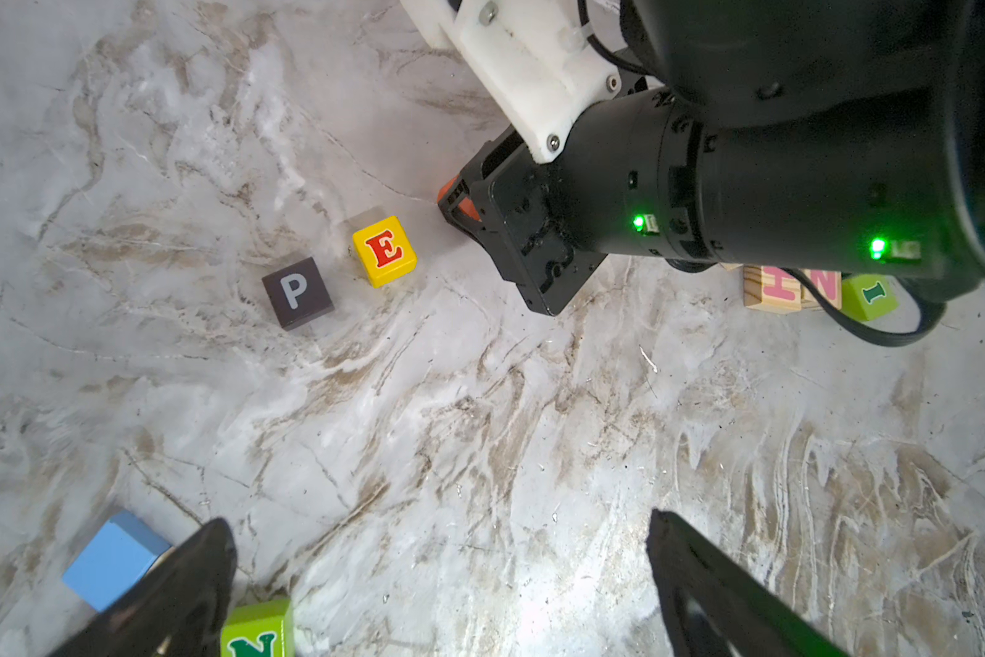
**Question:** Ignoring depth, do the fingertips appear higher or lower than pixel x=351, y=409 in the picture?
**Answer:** Lower

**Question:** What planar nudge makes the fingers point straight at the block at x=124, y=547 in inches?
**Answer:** Left by 6.0 inches, down by 3.9 inches

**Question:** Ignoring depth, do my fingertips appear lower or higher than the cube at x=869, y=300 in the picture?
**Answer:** Lower

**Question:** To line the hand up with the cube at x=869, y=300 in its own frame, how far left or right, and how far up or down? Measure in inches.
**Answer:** Right by 11.4 inches, down by 1.5 inches

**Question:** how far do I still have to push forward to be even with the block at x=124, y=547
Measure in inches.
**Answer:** 2.5 inches

